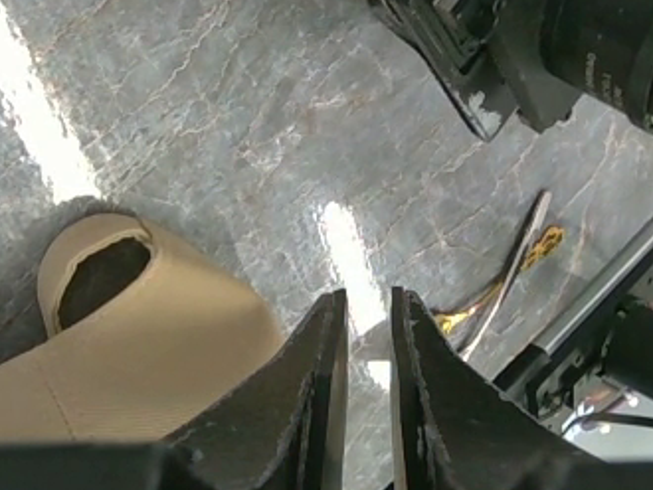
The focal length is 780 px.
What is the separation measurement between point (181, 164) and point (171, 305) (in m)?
0.057

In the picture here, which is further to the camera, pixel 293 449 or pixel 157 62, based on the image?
pixel 157 62

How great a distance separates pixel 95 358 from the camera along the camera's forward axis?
24.7 cm

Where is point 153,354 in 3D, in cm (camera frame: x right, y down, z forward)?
(-5.5, 3.5, 25.3)

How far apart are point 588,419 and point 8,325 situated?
49.7cm

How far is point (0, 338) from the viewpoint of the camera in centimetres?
27.1

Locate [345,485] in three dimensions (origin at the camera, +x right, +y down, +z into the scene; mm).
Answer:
(11, 135, 443)

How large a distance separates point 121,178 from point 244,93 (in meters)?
0.057

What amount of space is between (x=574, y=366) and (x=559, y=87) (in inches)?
14.46

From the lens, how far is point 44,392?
236 millimetres

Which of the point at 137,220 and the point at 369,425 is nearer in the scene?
the point at 137,220

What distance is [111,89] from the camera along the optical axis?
0.864 feet

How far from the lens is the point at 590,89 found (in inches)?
8.79

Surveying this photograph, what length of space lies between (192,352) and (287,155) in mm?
102

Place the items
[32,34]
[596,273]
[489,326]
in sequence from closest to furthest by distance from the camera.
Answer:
[32,34]
[489,326]
[596,273]

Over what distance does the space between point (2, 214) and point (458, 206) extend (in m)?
0.239

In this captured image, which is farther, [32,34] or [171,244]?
[171,244]

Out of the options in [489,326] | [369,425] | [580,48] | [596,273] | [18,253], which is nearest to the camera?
[580,48]

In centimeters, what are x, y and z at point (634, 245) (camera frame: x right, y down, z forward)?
(24.0, 0.1, 59.0)

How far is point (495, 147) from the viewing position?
421mm

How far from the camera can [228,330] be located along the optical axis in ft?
0.898

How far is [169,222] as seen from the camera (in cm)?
29.9

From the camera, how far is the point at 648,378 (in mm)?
557
